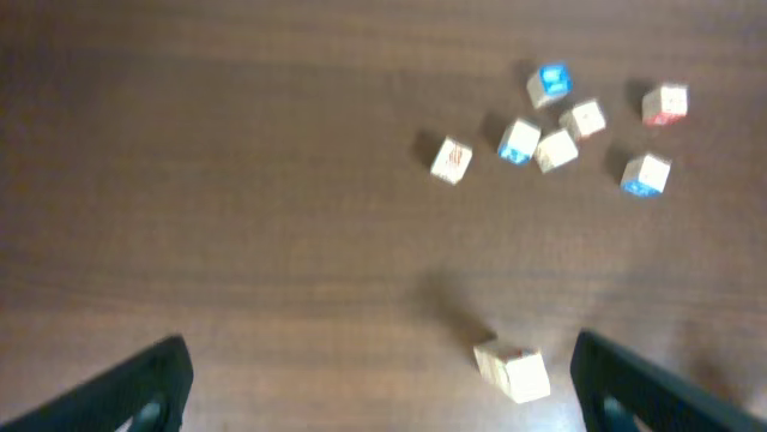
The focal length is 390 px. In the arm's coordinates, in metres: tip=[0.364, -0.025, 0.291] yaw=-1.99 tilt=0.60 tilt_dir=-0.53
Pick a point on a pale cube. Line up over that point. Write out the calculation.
Pale cube: pixel (512, 370)
Going straight down, the gripper lands at: (361, 293)
Offset right in the image ~ 0.121 m
Offset up in the image ~ -0.057 m
Image right, in the arm's axes = (cos(yaw), sin(yaw)) = (cos(-1.99), sin(-1.99)) = (-0.407, -0.913)
Image up, in the arm's axes = (-sin(yaw), cos(yaw)) = (0.913, -0.407)
Move = offset right * image right + offset up * image up = 0.121 * (-0.407, -0.913) + (-0.057) * (0.913, -0.407) = (-0.101, -0.087) m
New position = tip + move = (0.364, -0.025) + (-0.101, -0.087) = (0.263, -0.112) m
Length of the move = sqrt((-0.101)**2 + (-0.087)**2) = 0.133 m
Lined up before moving (within 0.02 m)? 0.133 >= 0.02, so no
